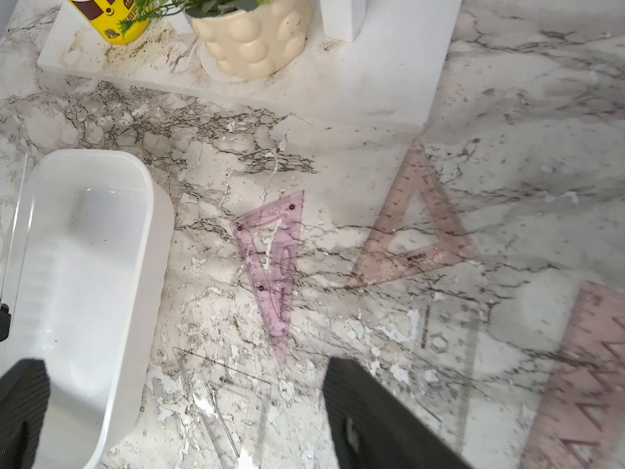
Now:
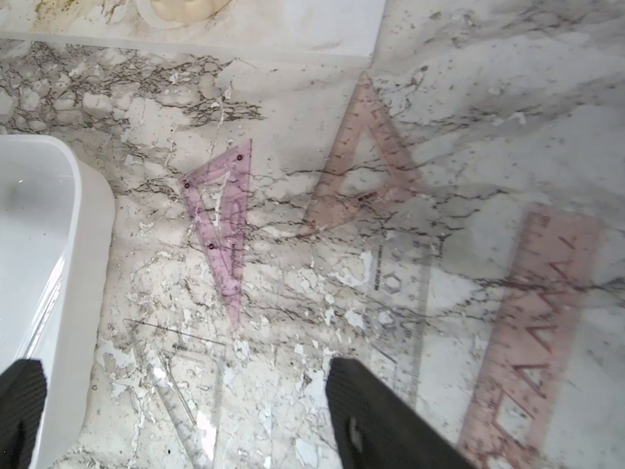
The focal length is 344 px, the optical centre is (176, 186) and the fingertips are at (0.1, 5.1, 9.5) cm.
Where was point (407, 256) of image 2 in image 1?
[454, 318]
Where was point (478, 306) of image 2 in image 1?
[527, 376]
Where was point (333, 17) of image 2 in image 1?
[388, 86]
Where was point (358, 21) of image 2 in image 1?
[413, 92]
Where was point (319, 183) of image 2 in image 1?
[369, 239]
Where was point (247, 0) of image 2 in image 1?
[305, 63]
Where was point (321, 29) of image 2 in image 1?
[376, 97]
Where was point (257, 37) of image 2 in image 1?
[314, 98]
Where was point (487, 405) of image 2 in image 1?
out of view
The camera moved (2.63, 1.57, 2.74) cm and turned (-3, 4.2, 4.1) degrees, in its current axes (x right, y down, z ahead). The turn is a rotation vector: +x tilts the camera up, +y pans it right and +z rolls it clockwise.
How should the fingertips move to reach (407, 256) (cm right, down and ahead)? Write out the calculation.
In image 1: (454, 318)
Lens distortion: small, but non-square pixels can throw off triangulation
Depth ≈ 21.2 cm
Right of the camera ≈ 14.2 cm
Down from the camera ≈ 4.0 cm
Offset = (right, down, depth) - fingertips = (14.2, 4.0, 21.2) - (0.1, 5.1, 9.5) = (14.1, -1.1, 11.7) cm
Between the fingers? no
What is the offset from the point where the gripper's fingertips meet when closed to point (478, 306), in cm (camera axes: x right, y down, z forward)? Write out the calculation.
In image 1: (527, 376)
Lens distortion: small, but non-square pixels can throw off triangulation
Depth ≈ 19.4 cm
Right of the camera ≈ 17.1 cm
Down from the camera ≈ 6.3 cm
Offset = (right, down, depth) - fingertips = (17.1, 6.3, 19.4) - (0.1, 5.1, 9.5) = (17.0, 1.2, 9.9) cm
Between the fingers? no
